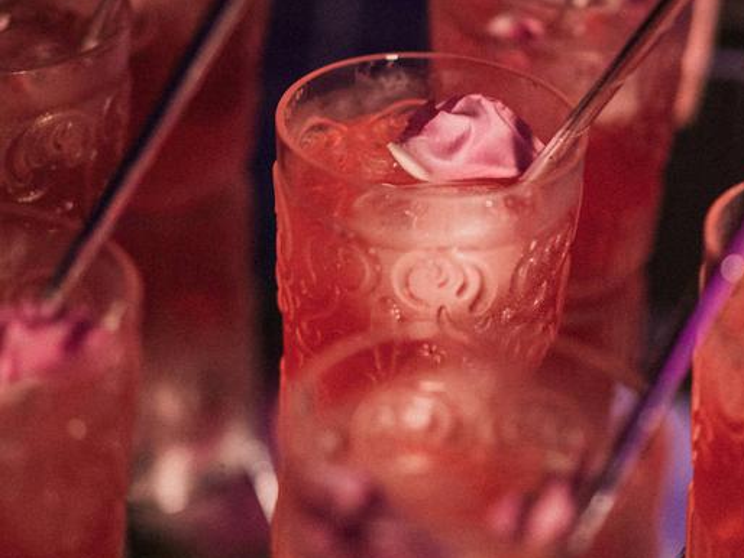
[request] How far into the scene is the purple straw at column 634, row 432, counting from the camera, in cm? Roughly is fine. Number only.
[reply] 56
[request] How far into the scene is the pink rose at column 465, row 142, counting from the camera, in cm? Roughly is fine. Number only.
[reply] 65
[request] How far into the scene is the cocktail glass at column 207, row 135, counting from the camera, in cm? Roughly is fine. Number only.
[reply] 84
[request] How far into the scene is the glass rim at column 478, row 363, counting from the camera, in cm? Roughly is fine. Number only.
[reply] 59
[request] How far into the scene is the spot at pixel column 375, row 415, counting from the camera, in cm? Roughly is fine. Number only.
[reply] 57
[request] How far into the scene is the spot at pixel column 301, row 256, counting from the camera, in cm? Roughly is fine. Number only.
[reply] 66
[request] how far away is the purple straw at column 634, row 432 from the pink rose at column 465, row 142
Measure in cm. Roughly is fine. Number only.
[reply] 12
